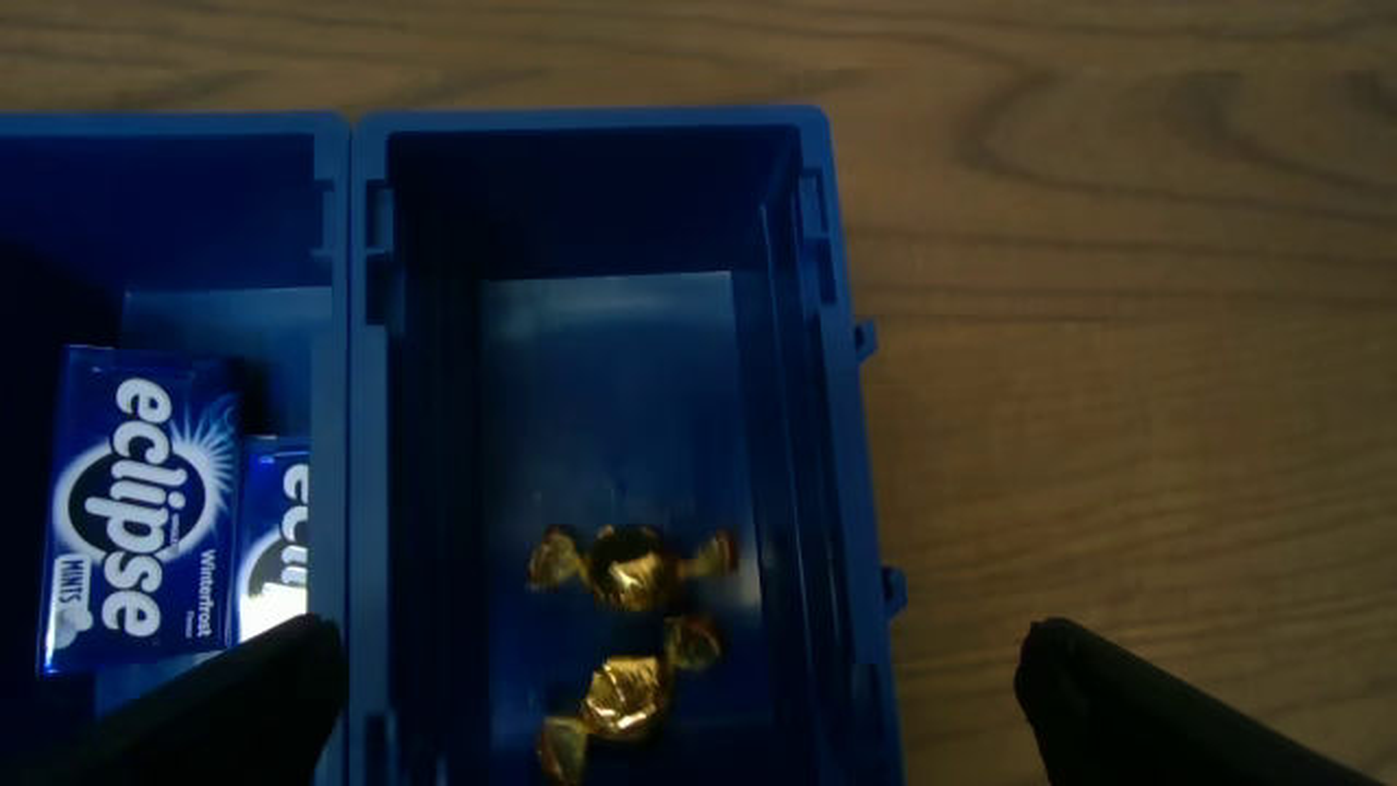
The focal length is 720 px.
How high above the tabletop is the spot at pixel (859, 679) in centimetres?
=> 8.3 cm.
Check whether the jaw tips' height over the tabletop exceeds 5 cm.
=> Yes.
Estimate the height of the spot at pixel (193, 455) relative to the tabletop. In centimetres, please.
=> 2.6 cm.
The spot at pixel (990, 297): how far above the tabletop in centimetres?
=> 0.0 cm.
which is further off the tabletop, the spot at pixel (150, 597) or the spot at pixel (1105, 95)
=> The spot at pixel (150, 597).
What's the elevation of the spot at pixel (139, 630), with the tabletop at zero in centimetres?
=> 2.9 cm.
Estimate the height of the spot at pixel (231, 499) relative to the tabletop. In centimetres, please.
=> 2.4 cm.
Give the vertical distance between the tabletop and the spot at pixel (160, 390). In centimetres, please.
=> 2.8 cm.
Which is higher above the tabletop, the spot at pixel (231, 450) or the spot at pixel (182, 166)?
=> The spot at pixel (182, 166).
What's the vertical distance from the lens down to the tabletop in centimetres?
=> 22.2 cm.
